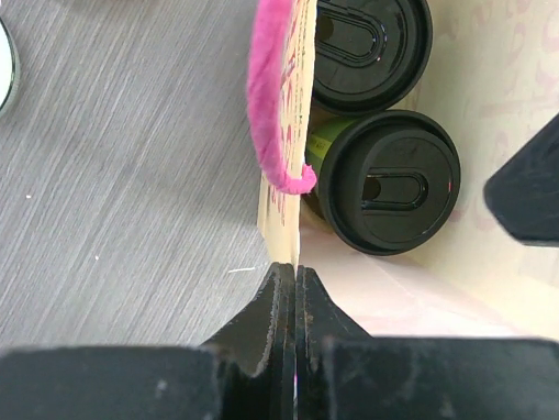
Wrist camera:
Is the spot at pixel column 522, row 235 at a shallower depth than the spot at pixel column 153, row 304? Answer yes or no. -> Yes.
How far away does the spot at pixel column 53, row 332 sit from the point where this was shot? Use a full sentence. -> The camera depth at the spot at pixel column 53, row 332 is 0.380 metres.
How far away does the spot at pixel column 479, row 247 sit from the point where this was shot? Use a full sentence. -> From the lens, the spot at pixel column 479, row 247 is about 0.228 metres away.
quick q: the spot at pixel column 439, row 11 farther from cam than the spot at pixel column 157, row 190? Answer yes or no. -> No.
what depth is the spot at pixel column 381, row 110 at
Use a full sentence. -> The spot at pixel column 381, row 110 sits 0.261 metres from the camera.
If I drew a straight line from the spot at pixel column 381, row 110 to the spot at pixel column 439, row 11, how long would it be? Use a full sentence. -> The distance separating the spot at pixel column 381, row 110 and the spot at pixel column 439, row 11 is roughly 0.092 metres.
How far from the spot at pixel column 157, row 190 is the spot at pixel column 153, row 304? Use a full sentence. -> The spot at pixel column 153, row 304 and the spot at pixel column 157, row 190 are 0.102 metres apart.
